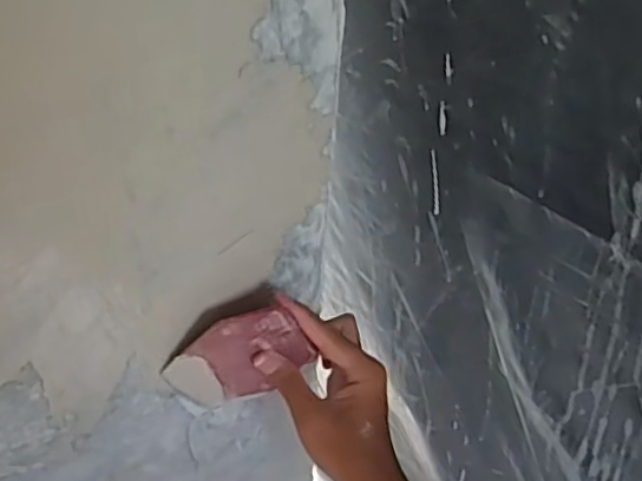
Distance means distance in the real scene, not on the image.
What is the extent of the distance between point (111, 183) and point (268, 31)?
0.119 meters

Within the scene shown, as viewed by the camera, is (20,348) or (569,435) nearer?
(20,348)

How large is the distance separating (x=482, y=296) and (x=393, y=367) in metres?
0.190

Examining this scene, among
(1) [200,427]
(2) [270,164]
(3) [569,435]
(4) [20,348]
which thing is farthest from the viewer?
(3) [569,435]

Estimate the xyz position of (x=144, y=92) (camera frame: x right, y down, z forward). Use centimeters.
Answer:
(-8.9, -7.5, 35.6)

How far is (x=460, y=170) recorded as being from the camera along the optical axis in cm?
53.7

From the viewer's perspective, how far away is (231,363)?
0.482 m

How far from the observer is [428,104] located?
517 mm

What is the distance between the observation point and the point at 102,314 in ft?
1.342

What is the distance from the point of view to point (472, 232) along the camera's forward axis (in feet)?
1.867

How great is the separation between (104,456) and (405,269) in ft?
1.026

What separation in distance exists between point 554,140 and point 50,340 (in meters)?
0.330

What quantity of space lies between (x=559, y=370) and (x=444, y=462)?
0.281m

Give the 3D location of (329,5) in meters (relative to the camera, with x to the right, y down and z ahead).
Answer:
(0.005, -0.135, 0.407)

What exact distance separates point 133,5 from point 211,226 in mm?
144

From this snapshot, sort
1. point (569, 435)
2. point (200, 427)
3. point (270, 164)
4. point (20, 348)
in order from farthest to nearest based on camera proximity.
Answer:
point (569, 435)
point (200, 427)
point (270, 164)
point (20, 348)

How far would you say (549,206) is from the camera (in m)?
0.488

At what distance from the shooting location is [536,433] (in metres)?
0.654

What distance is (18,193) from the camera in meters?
0.343

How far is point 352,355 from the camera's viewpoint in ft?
1.580

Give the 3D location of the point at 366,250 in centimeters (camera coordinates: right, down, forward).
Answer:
(4.3, 1.0, 68.1)

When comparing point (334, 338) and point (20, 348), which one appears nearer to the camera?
point (20, 348)

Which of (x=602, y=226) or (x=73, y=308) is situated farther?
(x=602, y=226)
